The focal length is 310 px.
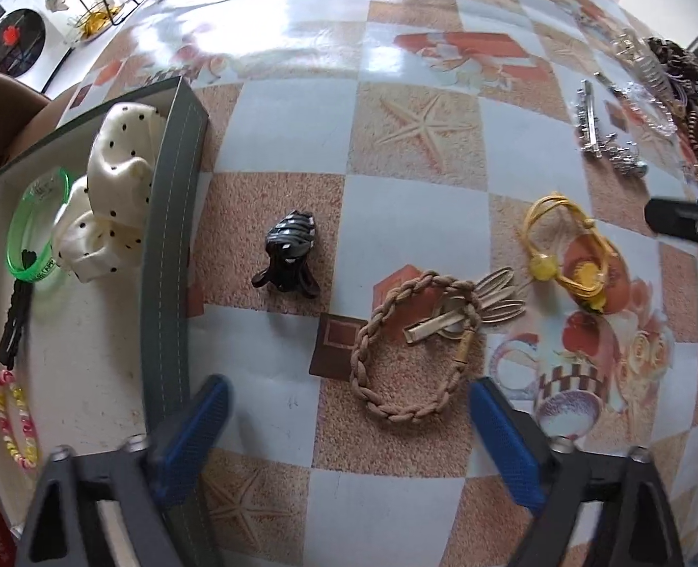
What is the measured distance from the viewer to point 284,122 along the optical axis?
142mm

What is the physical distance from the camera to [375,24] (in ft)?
0.508

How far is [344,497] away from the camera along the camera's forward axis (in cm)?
11.2

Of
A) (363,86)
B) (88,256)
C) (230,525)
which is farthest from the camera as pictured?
(363,86)

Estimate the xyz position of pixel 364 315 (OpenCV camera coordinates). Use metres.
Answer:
(0.006, 0.013, 0.125)

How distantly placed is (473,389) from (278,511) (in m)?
0.100

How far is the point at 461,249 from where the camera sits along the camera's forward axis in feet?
0.420

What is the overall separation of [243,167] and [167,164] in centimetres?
3.9

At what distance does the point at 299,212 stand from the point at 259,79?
0.314 ft

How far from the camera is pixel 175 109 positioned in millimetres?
108

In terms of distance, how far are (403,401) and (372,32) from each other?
0.689ft

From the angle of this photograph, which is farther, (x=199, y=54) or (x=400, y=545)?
(x=199, y=54)

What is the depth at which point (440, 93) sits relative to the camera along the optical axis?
0.469ft

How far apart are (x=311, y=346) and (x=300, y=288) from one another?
0.95 inches

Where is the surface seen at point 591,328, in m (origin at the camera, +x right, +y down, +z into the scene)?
(0.119, 0.021, 0.120)

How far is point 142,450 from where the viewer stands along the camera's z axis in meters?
0.061

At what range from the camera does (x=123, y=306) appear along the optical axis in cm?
12.4

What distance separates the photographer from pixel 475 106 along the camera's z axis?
0.141 meters

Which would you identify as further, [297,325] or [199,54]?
[199,54]

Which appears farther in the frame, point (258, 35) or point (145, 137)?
point (258, 35)

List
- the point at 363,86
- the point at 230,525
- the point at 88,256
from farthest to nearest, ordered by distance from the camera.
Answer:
the point at 363,86
the point at 230,525
the point at 88,256

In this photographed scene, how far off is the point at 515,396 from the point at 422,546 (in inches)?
3.28

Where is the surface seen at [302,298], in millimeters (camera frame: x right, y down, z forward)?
(-19, 6, 127)
